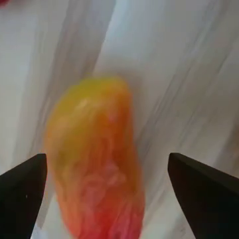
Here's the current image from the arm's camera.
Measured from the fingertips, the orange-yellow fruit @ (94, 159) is 11 mm away.
